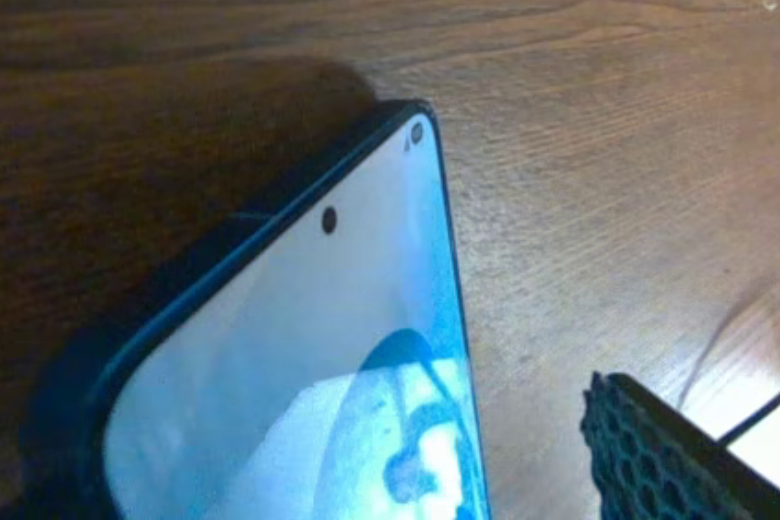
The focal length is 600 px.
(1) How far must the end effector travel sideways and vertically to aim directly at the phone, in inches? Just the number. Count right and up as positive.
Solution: -0.9, 0.4
